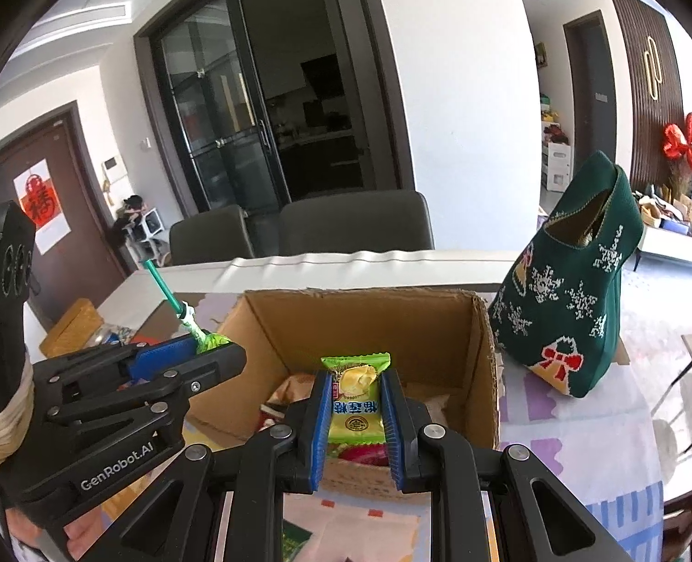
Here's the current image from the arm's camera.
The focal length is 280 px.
the spot at pixel (568, 479) distance to camera (m): 0.166
the spot at pixel (262, 206) camera distance (m): 1.705
which farther the spot at pixel (122, 226) or the spot at pixel (399, 293): spot at pixel (122, 226)
distance from camera to the spot at pixel (394, 203) (m): 0.603
measured depth of the spot at pixel (290, 90) (m): 2.943
the spot at pixel (373, 530) distance to camera (m): 0.190
distance between the spot at pixel (394, 203) and the spot at pixel (122, 226) (m): 2.141
